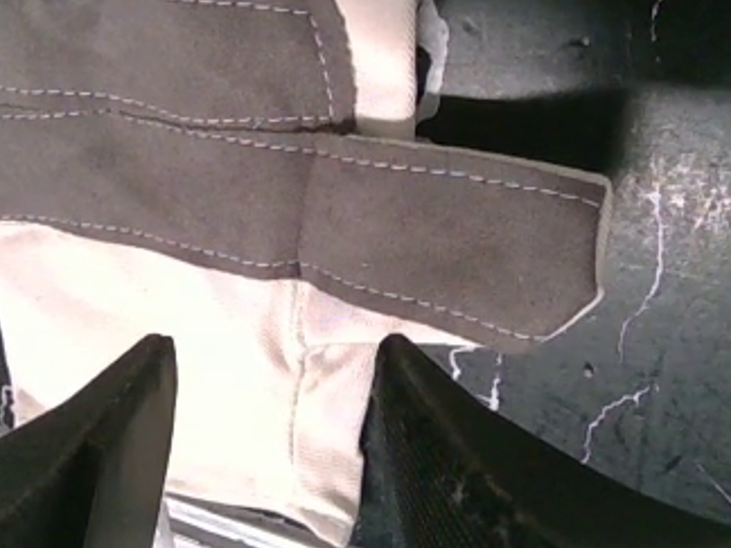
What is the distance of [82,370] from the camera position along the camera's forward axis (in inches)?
11.12

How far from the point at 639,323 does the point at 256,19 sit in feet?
0.364

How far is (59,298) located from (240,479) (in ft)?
0.263

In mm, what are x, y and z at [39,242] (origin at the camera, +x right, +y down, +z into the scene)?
(-99, -10, 261)

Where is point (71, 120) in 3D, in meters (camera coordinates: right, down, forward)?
(-0.081, -0.042, 0.236)

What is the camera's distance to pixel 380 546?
0.919 ft

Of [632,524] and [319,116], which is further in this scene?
[319,116]

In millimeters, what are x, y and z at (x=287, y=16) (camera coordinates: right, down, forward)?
(-18, -58, 195)

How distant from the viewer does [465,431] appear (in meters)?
0.100

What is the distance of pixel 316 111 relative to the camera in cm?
20.4

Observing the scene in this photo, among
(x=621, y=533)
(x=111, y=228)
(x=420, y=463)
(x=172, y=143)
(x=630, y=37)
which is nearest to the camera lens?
(x=621, y=533)

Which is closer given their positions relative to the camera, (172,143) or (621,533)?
(621,533)

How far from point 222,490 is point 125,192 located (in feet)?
0.340

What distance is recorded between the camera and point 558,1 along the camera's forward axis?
176 mm

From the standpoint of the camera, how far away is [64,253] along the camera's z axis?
0.260m

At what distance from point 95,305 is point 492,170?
13.9 cm

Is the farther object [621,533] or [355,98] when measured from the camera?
[355,98]

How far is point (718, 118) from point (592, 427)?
0.279 feet

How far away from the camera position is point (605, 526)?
7.2cm

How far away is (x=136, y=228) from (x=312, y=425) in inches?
2.94

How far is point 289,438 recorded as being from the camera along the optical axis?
0.260m

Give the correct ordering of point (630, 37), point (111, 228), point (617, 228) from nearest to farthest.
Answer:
1. point (630, 37)
2. point (617, 228)
3. point (111, 228)

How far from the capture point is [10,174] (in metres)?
0.253
